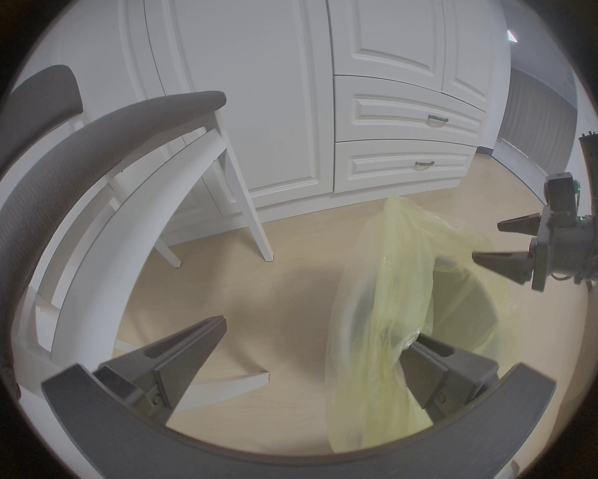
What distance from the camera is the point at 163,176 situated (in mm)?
117

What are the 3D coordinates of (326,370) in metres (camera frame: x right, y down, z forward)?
(0.062, 0.291, 0.295)

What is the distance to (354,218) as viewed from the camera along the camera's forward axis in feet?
1.92

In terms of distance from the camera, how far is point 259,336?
1.189 ft

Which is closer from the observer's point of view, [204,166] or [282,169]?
[204,166]

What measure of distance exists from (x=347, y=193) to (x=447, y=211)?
483mm

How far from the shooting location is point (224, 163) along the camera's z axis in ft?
0.84

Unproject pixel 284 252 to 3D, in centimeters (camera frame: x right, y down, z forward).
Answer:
(-4.8, 4.2, 52.1)

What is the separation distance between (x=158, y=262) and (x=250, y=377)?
62.9 cm

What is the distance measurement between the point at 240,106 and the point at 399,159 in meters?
0.53

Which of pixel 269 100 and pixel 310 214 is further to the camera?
pixel 310 214

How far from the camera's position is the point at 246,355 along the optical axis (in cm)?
33.3

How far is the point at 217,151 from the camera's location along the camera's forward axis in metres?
0.21

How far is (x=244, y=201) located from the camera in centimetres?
32.8

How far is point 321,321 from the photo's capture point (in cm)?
37.3

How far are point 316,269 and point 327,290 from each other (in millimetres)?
72

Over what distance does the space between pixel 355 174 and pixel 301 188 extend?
0.635 feet

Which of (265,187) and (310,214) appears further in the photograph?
(310,214)

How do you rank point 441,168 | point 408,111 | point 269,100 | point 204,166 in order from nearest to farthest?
1. point 204,166
2. point 269,100
3. point 408,111
4. point 441,168

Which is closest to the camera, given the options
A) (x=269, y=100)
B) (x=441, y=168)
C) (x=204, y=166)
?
(x=204, y=166)

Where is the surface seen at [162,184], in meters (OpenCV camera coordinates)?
(-0.123, -0.050, 0.114)

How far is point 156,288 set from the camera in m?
0.47

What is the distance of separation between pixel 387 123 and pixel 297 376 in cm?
71.3
